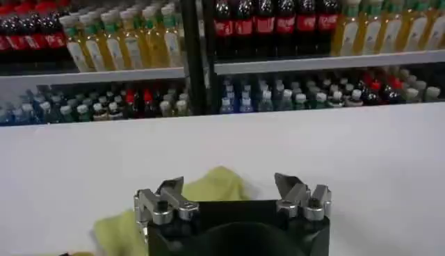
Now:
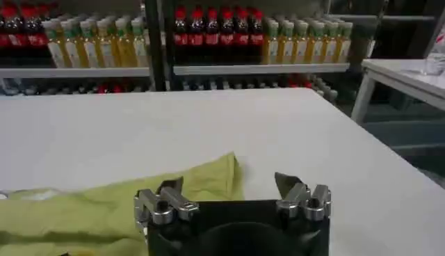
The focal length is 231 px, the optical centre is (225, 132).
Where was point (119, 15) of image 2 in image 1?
[147, 3]
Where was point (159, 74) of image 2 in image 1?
[197, 72]
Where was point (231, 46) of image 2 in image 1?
[291, 34]
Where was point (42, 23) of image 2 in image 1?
[59, 19]
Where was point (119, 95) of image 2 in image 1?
[139, 123]
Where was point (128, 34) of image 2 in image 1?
[158, 25]
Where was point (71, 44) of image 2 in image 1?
[92, 42]
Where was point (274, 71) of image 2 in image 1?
[348, 65]
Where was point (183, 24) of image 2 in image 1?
[227, 8]
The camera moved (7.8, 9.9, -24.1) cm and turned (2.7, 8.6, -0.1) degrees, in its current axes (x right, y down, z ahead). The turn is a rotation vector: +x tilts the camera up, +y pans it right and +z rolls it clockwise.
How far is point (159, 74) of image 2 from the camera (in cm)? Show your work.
In image 1: (197, 72)
Lens distortion: small
With the camera's turn undone = (197, 72) rotated by (-2.7, -8.6, 0.1) degrees = (162, 82)
Shift in y = 82 - 74 = 8 px, too small to triangulate
Depth ≈ 100.2 cm
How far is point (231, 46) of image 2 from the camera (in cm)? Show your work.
In image 1: (291, 34)
Lens distortion: small
With the camera's turn undone = (291, 34) rotated by (-2.7, -8.6, 0.1) degrees = (254, 49)
Shift in x = 254 - 231 = 23 px
Pixels from centre = 254 - 225 = 29 px
Depth = (focal length × move right - pixels from centre × move ahead) / shift = (231 × 7.8 - 29 × (-24.1)) / 23 = (1801.8 - (-698.9)) / 23 = 2500.7 / 23 = 108.7 cm
